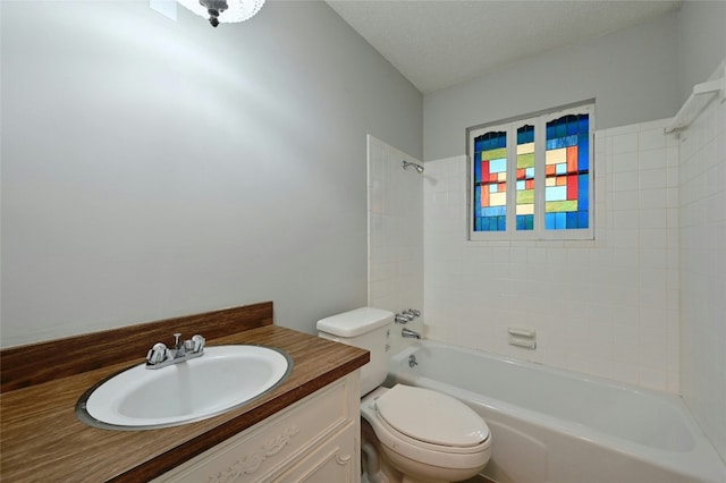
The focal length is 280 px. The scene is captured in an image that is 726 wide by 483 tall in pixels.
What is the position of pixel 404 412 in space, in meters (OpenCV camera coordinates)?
(0.19, 0.77, 1.27)

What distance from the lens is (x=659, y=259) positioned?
62.4 inches

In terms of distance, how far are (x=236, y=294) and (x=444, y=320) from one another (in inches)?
68.1

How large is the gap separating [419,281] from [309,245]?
1.23 metres

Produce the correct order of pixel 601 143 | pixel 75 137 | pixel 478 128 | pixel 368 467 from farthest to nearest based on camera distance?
pixel 478 128 → pixel 601 143 → pixel 368 467 → pixel 75 137

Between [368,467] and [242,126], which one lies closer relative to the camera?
[242,126]

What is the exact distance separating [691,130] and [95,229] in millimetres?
2501

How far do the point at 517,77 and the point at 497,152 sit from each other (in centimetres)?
51

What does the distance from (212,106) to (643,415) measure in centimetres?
258

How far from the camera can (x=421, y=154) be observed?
2.41 metres

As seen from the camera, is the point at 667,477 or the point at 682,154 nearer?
the point at 667,477

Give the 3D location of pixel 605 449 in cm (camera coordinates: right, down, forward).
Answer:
(98, 85, 114)

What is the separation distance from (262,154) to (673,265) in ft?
7.30

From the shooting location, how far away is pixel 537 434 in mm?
1273

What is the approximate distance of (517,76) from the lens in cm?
201

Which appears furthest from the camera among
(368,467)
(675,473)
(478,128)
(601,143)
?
(478,128)

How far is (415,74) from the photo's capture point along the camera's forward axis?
2.14m

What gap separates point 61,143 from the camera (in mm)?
746

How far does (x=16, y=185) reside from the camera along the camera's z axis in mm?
684

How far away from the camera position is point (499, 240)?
6.87 feet

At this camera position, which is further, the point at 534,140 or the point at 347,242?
the point at 534,140

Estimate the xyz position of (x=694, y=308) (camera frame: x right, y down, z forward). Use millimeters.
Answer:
(1590, 323, 1350)

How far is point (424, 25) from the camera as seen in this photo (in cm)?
164
